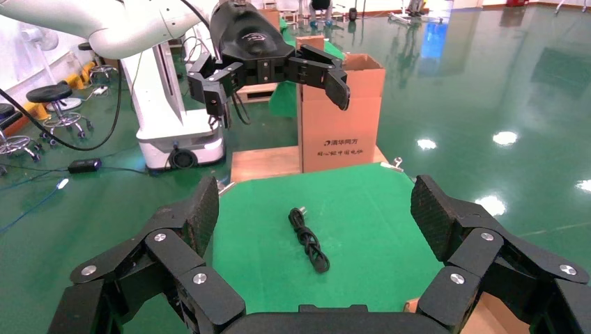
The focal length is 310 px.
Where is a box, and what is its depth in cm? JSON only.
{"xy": [337, 131], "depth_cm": 153.6}
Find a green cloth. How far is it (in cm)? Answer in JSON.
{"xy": [353, 197], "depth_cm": 86.0}
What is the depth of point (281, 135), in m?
2.391
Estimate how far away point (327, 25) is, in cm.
499.4
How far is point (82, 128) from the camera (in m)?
2.745
